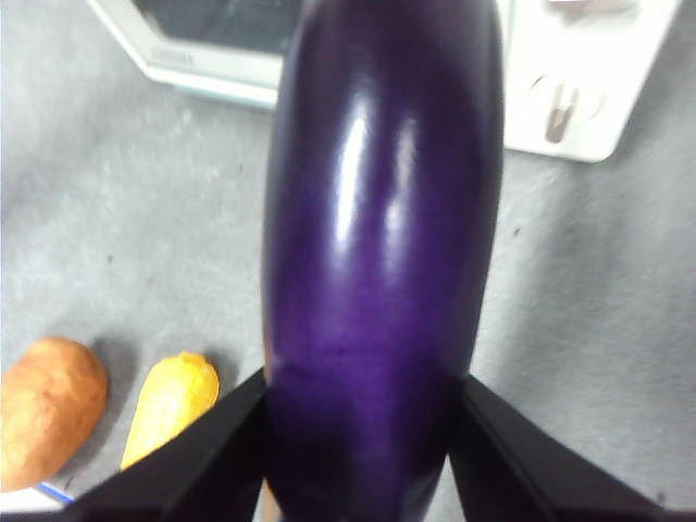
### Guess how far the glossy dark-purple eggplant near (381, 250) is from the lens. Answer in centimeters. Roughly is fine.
7 cm

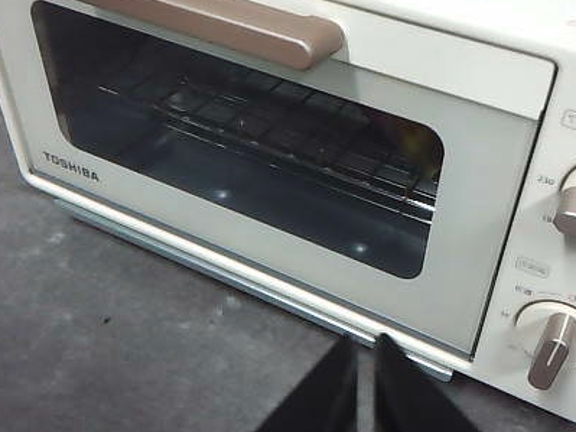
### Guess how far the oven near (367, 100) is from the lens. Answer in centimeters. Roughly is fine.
26 cm

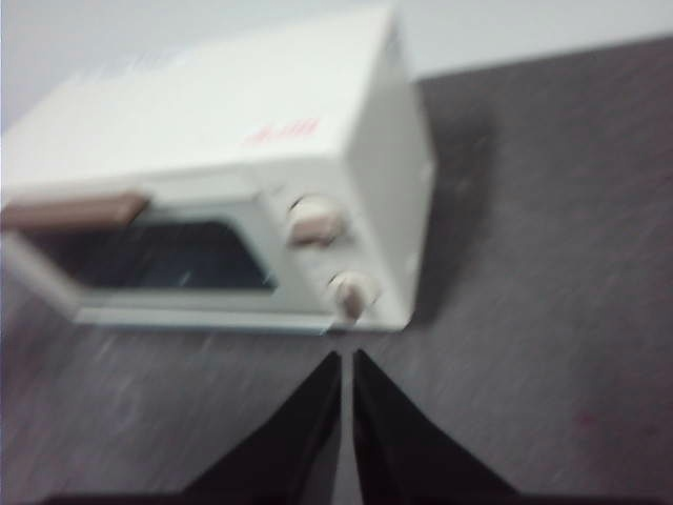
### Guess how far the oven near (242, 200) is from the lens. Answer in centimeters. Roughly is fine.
30 cm

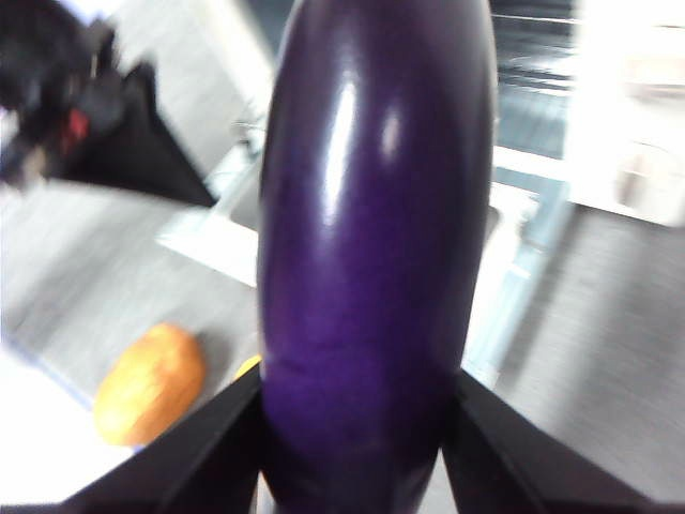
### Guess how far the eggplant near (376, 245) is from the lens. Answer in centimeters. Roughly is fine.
7 cm

